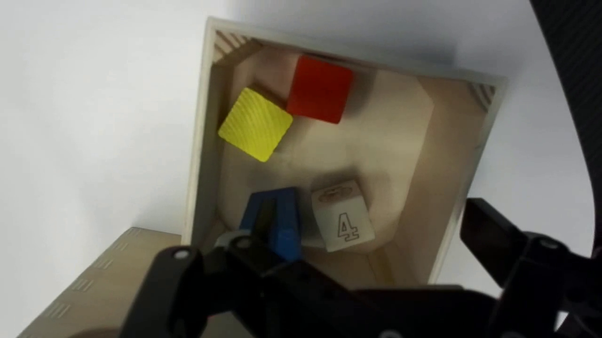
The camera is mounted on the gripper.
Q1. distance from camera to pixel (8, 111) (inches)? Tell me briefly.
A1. Close to 8.1 inches.

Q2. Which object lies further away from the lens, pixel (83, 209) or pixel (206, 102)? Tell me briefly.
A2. Farther: pixel (83, 209)

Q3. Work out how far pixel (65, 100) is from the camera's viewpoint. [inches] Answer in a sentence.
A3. Its depth is about 8.1 inches.

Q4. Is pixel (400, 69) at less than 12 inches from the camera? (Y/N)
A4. Y

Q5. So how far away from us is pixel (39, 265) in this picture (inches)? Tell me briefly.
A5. About 9.4 inches from the camera.

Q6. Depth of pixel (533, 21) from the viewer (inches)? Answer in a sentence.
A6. The camera is 7.9 inches from pixel (533, 21).

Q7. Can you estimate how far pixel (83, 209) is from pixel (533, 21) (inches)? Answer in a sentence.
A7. It comes to 11.9 inches.

